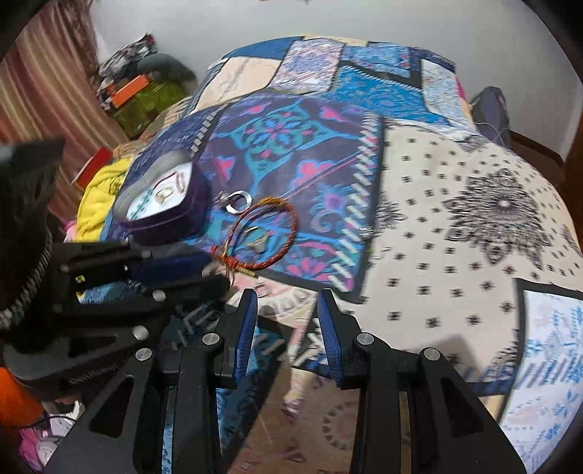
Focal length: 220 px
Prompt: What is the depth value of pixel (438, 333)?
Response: 8.5 cm

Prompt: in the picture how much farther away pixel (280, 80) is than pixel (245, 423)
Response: 37.3 cm

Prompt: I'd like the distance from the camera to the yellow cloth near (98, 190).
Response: 43.0 cm

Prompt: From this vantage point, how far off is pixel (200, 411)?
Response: 4.4 cm

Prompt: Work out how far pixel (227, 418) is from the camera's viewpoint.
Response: 9.9 cm

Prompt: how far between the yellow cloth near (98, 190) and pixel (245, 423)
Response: 61.9 cm

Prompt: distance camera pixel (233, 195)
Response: 19.5 cm

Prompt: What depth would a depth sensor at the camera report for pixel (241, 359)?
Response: 7.2 cm

